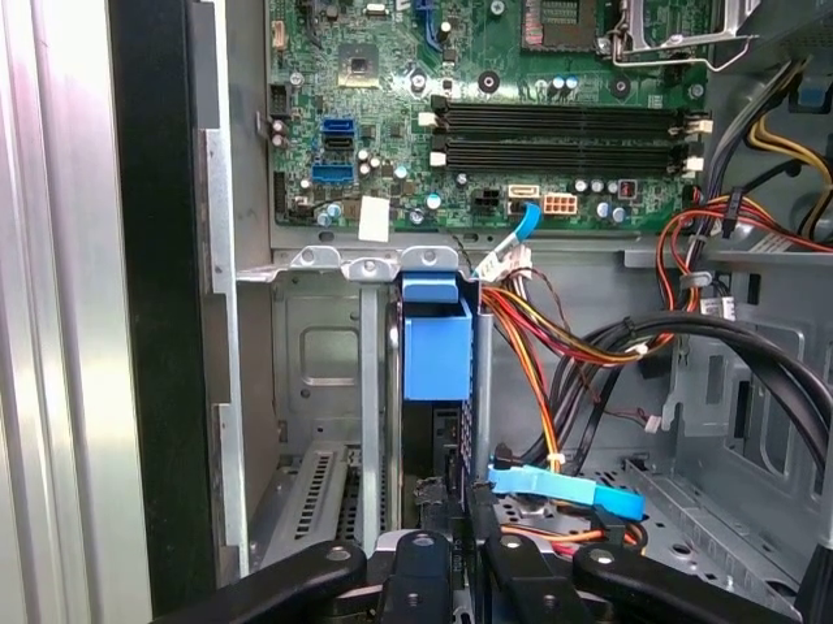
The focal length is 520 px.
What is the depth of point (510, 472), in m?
0.20
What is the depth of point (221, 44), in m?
0.14
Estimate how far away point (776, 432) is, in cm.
29.1
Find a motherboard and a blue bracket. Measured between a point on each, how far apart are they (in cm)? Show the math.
Motherboard: at (452, 111), depth ≈ 28.3 cm
Blue bracket: at (522, 480), depth ≈ 19.7 cm
Difference across the image ≈ 17.8 cm
Depth difference = 28.3 - 19.7 = 8.6 cm
Distance = √(difference across the image² + depth difference²) = √(17.8² + 8.6²) = 19.8 cm
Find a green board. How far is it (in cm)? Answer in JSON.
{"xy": [314, 46], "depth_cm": 28.0}
